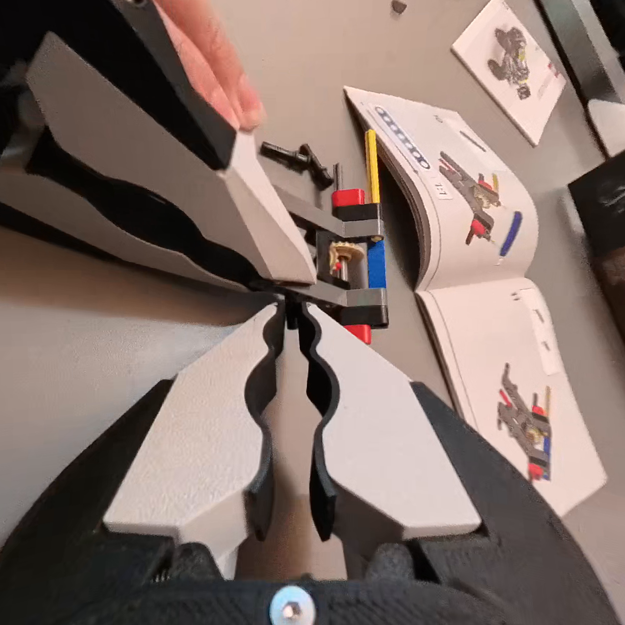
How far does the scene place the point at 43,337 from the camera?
0.393 ft

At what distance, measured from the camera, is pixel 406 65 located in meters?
0.286

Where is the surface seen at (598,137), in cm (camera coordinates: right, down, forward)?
(28.9, -17.2, 42.7)

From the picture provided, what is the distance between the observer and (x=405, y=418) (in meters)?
0.083

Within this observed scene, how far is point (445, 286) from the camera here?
0.224 m

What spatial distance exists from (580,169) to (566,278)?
0.139 meters

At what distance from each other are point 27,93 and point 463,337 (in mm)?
206

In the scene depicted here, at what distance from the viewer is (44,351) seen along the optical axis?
119 mm

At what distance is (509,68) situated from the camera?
364 millimetres

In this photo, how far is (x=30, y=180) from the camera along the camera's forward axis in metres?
0.104

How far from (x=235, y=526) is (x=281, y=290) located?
0.093 meters

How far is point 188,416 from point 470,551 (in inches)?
2.27

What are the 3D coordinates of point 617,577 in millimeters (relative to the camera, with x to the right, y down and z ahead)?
(171, 151, 216)

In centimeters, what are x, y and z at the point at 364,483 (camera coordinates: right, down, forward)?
(0.9, 3.2, 6.8)

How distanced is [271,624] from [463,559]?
1.21 inches

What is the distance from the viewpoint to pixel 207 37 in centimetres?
10.9

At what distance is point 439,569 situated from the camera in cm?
5.6
